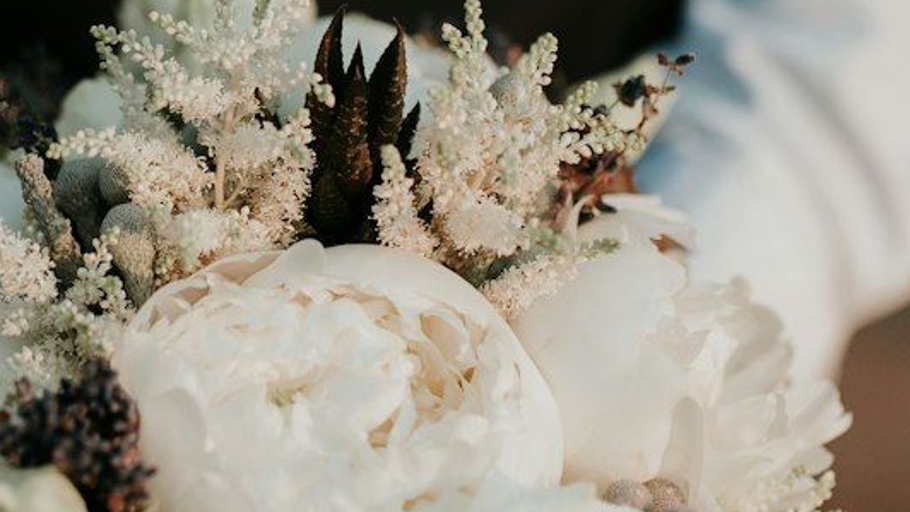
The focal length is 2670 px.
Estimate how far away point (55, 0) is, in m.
0.914
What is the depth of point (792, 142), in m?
0.904
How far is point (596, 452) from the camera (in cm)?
64.8
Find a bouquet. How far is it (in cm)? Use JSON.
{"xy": [259, 499], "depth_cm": 59.9}
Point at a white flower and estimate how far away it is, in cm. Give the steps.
Location: (325, 410)
Opposite edges: (144, 415), (551, 399)
Apparent size = √((551 - 144)² + (415 - 399)²) = 407 px
Physical size ≈ 9.2 cm
Depth = focal length × physical size / apparent size = 2670 × 9.2 / 407 = 60.4 cm
